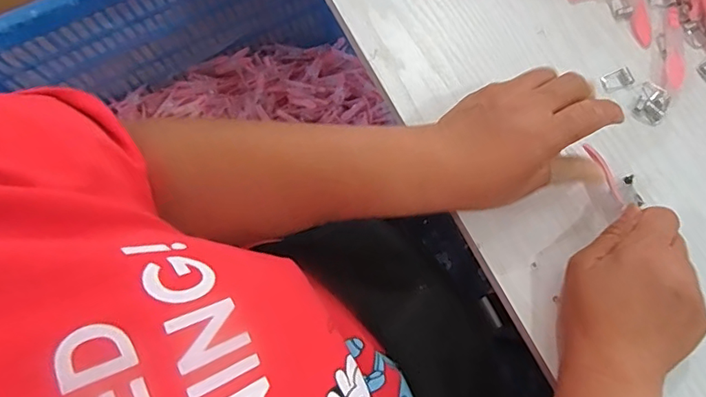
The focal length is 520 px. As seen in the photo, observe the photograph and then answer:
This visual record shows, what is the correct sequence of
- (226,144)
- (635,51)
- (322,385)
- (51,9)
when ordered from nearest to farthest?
(322,385)
(226,144)
(635,51)
(51,9)

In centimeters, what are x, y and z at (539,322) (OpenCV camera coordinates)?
(12.8, 8.4, 34.9)

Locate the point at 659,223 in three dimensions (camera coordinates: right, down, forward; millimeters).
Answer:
(196, 17, 312)

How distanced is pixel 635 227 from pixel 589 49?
16.0 cm

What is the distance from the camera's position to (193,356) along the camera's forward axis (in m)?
0.245

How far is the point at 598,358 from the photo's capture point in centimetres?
29.5

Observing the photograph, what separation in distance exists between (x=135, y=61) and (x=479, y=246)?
874 mm

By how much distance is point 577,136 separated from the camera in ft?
0.988

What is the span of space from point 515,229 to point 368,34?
0.636 feet

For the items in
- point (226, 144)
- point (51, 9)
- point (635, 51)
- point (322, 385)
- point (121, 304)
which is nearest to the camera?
point (121, 304)

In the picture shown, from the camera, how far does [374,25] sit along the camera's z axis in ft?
1.378

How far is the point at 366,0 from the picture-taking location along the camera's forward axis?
42.8 cm

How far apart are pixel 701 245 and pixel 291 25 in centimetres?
93.8

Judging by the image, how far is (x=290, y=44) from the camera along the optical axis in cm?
115.3

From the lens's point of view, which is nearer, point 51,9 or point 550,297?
point 550,297

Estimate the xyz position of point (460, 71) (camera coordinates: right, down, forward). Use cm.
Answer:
(8.7, -10.1, 40.2)

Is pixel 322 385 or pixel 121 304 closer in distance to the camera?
pixel 121 304

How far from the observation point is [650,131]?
0.375 meters

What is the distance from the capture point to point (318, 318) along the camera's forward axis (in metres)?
0.307

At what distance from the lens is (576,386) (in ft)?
0.984

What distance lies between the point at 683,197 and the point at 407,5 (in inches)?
10.39

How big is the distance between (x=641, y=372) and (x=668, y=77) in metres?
0.230

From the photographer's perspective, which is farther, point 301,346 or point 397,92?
point 397,92
